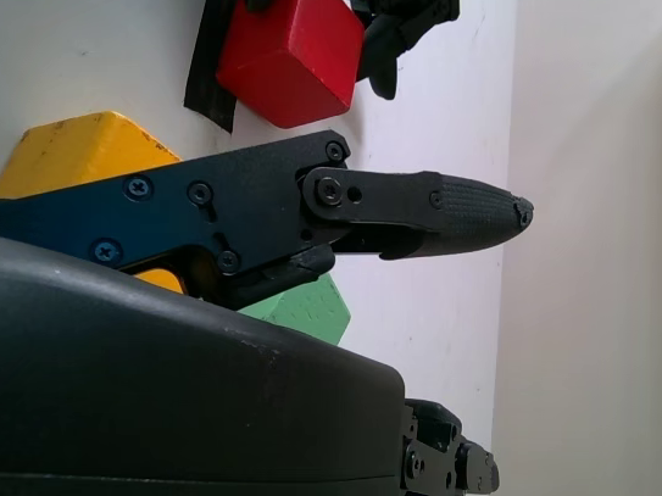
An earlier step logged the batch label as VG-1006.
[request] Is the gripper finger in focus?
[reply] Yes, mostly sharp
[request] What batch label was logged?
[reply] VG-1006
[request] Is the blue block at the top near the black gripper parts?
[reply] The block at the top near the black gripper parts is red, not blue.
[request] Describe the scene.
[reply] Black robotic gripper parts reach across a pale surface, with a large dark casing at the lower left. Red, yellow and green blocks are visible around them, some partly hidden. The right side of the view is a plain, light area.
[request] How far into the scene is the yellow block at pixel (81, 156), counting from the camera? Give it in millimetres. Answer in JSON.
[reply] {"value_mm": 124}
